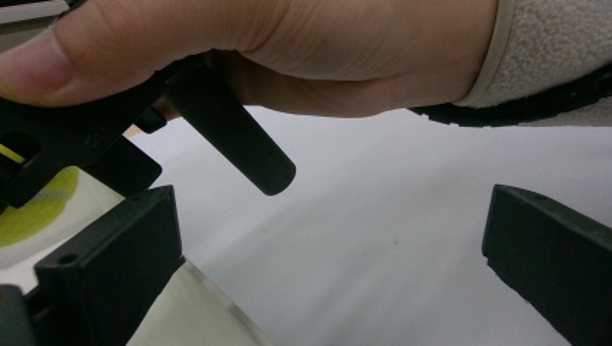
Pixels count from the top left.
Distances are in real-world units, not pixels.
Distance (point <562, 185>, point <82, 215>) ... 454mm
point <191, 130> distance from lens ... 422mm
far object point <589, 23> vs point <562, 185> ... Point <562, 185>
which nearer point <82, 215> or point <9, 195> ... Point <9, 195>
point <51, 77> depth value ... 61mm
